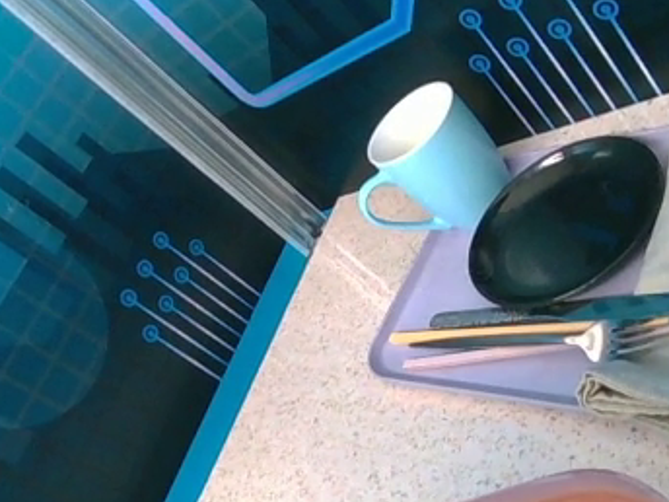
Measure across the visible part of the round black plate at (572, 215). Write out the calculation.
True size ≈ 14.8 cm
Opposite edges: (473, 280), (659, 163)
Size in the image = √((659 - 473)² + (280 - 163)²) = 220 px
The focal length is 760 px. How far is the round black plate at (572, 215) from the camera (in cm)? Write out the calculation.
Distance from the camera = focal length · true size / size in the image = 760 · 14.8 / 220 = 51.1 cm
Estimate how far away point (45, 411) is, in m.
0.71
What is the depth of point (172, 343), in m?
0.81
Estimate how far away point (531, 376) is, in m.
0.50
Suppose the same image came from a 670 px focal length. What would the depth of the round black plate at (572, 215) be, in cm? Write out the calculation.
Distance from the camera = focal length · true size / size in the image = 670 · 14.8 / 220 = 45.1 cm
